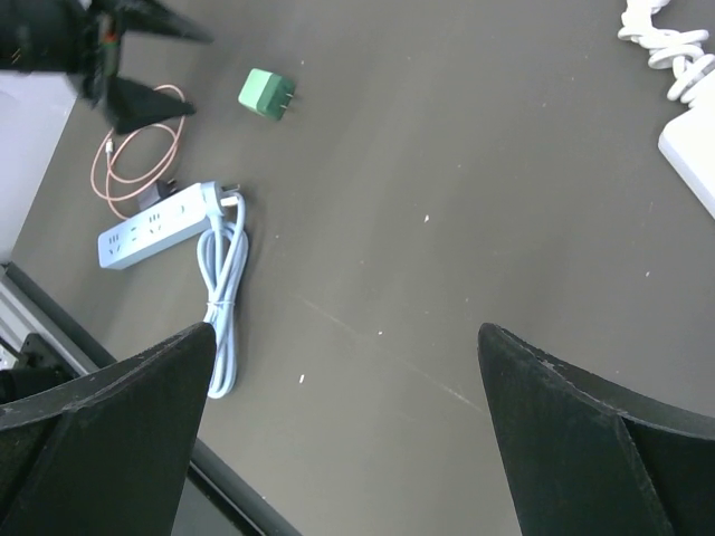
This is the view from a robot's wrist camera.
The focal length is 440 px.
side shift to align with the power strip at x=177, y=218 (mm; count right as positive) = -191
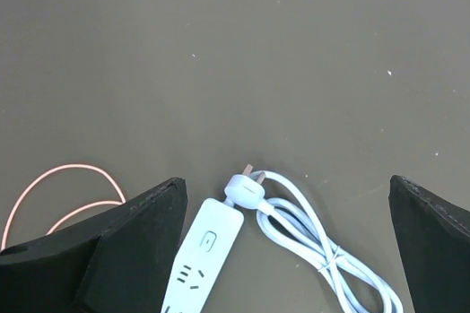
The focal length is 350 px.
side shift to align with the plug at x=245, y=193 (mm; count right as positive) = -39
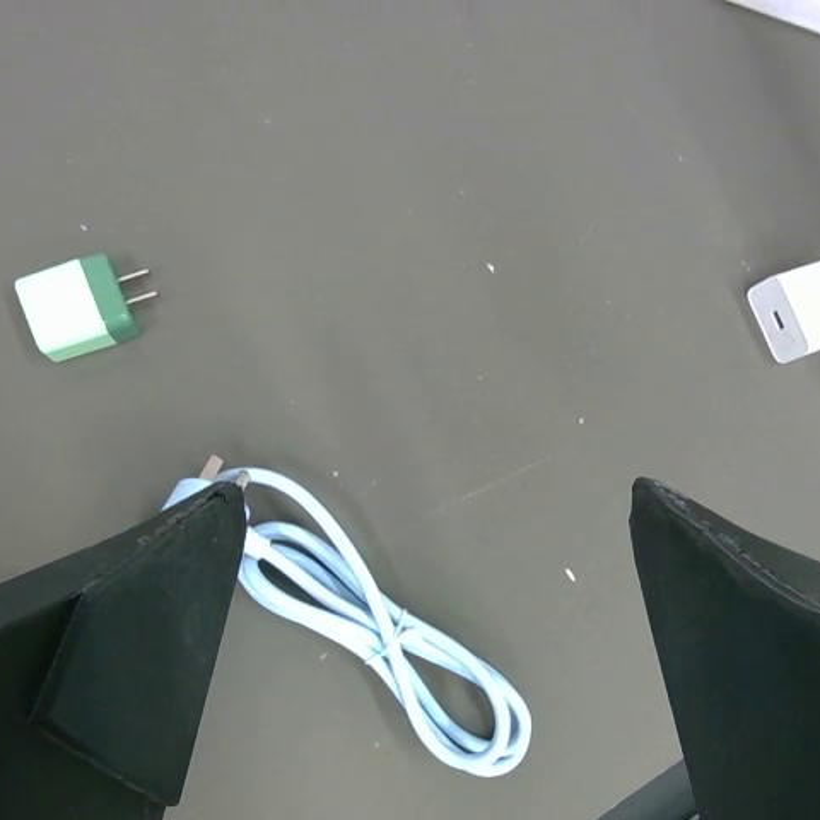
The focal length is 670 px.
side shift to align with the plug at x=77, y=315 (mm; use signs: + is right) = -173
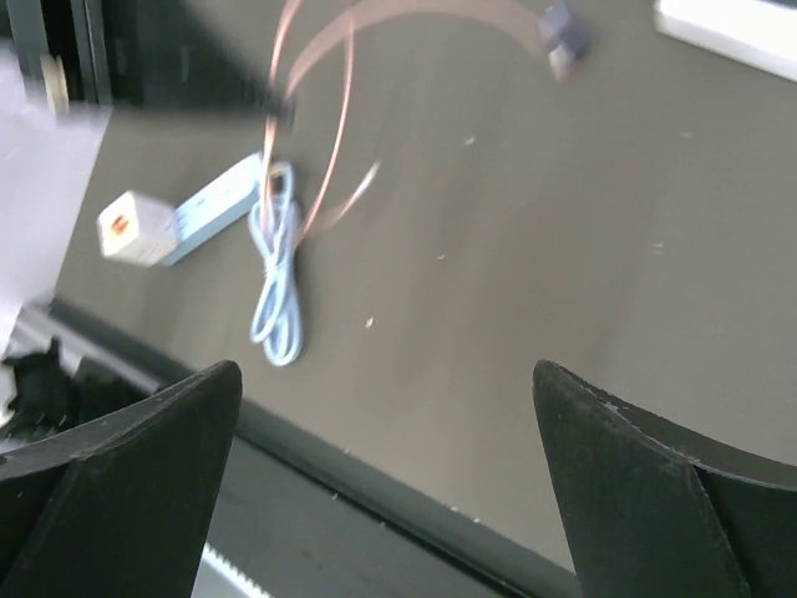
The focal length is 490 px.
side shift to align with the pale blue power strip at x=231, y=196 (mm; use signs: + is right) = -176
